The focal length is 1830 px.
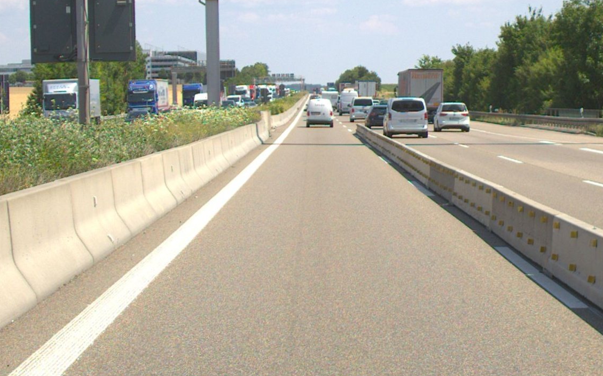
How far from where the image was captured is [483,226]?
77.4 feet

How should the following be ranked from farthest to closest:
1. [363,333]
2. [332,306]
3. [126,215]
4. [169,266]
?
[126,215], [169,266], [332,306], [363,333]

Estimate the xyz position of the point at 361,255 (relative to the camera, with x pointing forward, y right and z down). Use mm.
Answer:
(18983, 624, 690)

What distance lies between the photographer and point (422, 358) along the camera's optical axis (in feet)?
36.7

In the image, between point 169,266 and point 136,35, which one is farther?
point 136,35

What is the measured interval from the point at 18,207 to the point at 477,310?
3535 mm

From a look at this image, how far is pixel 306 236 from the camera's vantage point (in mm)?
21659

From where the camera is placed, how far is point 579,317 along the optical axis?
13.4 metres

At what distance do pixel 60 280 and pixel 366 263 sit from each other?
4.04 metres

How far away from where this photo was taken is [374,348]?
38.3 feet

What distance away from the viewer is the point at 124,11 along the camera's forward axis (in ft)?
104

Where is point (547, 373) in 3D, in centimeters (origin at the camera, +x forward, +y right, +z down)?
(1055, 142, 106)

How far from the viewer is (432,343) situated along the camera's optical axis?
1191 cm

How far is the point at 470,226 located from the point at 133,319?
1098 cm

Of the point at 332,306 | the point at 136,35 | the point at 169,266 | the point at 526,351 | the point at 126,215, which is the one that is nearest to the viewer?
the point at 526,351

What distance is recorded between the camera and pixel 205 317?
13.3m

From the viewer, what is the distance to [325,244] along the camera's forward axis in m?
20.2

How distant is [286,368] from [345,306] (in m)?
3.38

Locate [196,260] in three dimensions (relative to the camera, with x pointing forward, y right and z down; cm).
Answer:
(1822, -104, 72)

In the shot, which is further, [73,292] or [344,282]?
[344,282]

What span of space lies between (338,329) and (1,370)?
9.16 feet

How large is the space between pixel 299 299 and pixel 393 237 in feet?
23.4

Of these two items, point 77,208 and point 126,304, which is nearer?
point 126,304
